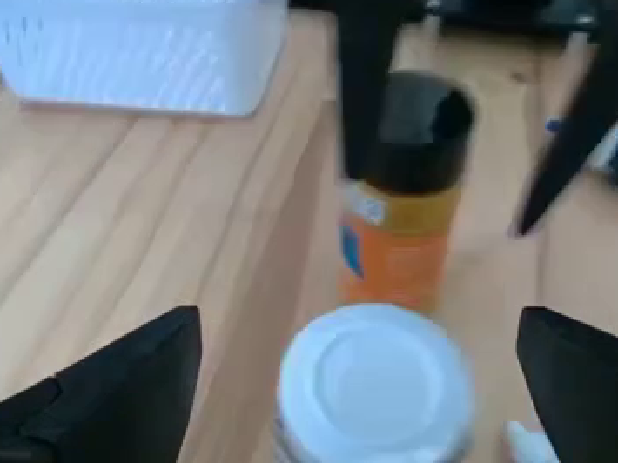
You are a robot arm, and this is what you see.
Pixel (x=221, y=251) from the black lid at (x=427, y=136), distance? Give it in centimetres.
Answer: about 14.7 cm
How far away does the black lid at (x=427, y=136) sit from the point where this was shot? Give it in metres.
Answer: about 0.183 m
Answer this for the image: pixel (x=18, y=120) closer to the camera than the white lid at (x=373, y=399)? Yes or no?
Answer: no
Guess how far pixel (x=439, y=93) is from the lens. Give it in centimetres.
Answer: about 19.8 cm
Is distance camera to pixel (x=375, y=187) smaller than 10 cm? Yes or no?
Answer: no
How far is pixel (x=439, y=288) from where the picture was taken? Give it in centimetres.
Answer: about 25.8 cm
